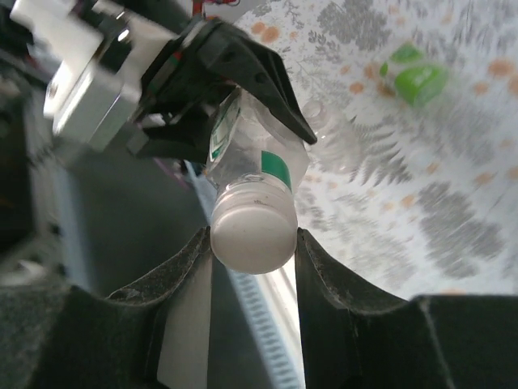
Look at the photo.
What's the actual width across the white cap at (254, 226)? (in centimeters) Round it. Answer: Maybe 4 centimeters.
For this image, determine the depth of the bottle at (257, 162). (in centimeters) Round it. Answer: That's 18 centimeters.
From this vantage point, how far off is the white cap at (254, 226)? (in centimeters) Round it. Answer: 14 centimeters from the camera.
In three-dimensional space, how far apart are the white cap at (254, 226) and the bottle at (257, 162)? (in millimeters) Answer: 51 millimeters
